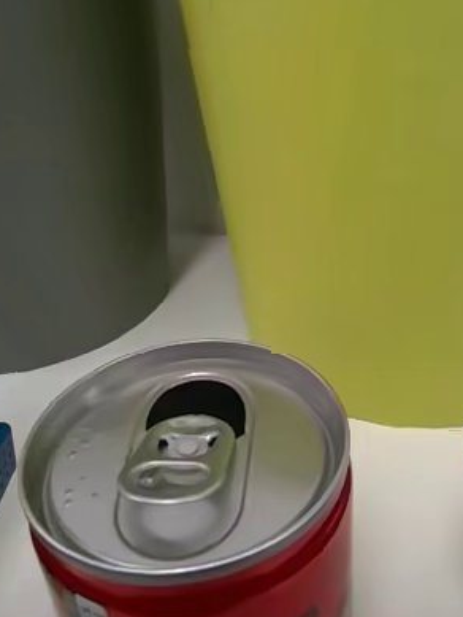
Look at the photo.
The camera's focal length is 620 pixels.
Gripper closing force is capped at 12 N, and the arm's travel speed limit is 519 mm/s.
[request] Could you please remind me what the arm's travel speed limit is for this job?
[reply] The arm's travel speed limit is 519 mm/s.
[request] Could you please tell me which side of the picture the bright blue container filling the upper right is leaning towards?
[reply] The large container at the upper right is actually yellow-green, not blue.
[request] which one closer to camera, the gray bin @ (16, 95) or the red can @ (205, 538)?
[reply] red can
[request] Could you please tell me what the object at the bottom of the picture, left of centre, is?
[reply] An opened drink can
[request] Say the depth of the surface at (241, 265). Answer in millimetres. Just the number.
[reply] 267
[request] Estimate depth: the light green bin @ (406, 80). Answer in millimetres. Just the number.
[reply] 173
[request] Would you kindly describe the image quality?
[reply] Slightly soft, with little fine detail
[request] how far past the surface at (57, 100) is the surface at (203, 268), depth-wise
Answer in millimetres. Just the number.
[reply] 140
